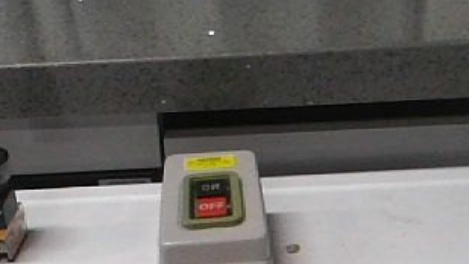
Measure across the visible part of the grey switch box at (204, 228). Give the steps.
Physical size ≈ 5.6 cm
Opposite edges: (159, 227), (267, 231)
Size in the image = √((267 - 159)² + (231 - 227)²) = 108 px
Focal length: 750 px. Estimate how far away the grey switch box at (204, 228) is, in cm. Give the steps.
Distance from the camera = focal length × physical size / size in the image = 750 × 5.6 / 108 = 38.9 cm
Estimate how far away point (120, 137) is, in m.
0.528
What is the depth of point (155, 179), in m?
0.545
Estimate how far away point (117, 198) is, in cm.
51.8
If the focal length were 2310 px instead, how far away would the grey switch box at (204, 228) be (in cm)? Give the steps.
Distance from the camera = focal length × physical size / size in the image = 2310 × 5.6 / 108 = 119.8 cm
